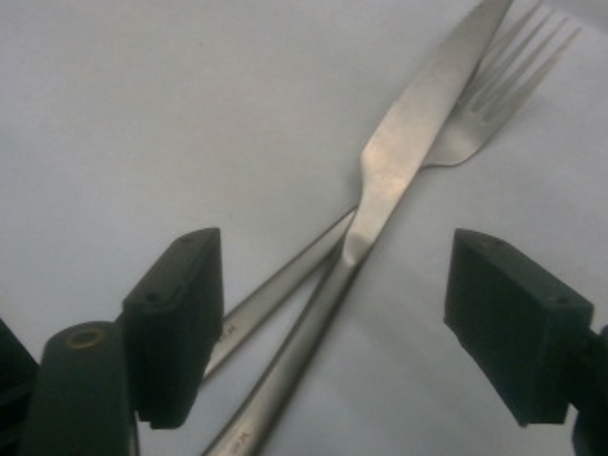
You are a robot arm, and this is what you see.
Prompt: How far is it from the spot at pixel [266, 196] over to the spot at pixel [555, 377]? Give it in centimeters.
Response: The segment joining the spot at pixel [266, 196] and the spot at pixel [555, 377] has a length of 11.5 cm.

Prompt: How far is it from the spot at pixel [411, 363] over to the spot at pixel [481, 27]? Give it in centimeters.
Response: The segment joining the spot at pixel [411, 363] and the spot at pixel [481, 27] has a length of 12.5 cm.

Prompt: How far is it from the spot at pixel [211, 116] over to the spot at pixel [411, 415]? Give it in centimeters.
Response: The segment joining the spot at pixel [211, 116] and the spot at pixel [411, 415] has a length of 13.7 cm.

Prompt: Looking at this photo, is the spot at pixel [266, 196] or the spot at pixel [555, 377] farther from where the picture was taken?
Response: Of the spot at pixel [266, 196] and the spot at pixel [555, 377], the camera is farther from the spot at pixel [266, 196].

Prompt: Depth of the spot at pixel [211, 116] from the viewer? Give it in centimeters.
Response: The spot at pixel [211, 116] appears at a camera distance of 17.3 cm.

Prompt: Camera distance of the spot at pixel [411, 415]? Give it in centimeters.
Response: Looking through the camera, the spot at pixel [411, 415] is about 13.7 cm away.

